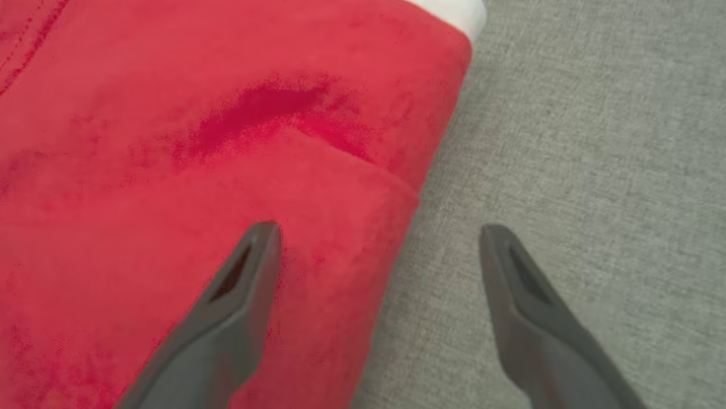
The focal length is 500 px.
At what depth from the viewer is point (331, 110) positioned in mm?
121

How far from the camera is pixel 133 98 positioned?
0.422 feet

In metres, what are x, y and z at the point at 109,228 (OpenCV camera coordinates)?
(-0.061, 0.006, 0.121)

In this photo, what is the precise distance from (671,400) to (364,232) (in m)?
0.079

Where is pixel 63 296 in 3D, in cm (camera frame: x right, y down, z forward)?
(-6.8, 2.1, 11.4)

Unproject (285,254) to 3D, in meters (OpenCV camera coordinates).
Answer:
(-0.017, 0.011, 0.110)

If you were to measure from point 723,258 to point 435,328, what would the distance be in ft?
0.242

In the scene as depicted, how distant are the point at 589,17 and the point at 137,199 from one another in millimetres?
153

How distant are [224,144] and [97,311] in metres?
0.048

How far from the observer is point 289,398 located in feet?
0.336

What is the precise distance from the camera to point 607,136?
14.5 cm

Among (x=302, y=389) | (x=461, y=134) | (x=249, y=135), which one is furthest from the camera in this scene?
(x=461, y=134)

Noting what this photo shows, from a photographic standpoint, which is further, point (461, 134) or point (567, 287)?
point (461, 134)

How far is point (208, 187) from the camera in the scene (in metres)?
0.122

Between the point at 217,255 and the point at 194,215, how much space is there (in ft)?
0.043

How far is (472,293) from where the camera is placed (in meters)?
0.131

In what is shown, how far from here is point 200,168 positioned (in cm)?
12.5

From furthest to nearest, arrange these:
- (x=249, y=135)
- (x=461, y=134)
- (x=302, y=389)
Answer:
1. (x=461, y=134)
2. (x=249, y=135)
3. (x=302, y=389)

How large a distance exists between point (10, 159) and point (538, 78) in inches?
6.06

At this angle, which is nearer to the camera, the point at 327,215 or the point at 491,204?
the point at 327,215

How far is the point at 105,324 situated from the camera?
109 millimetres

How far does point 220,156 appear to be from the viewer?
0.412 feet
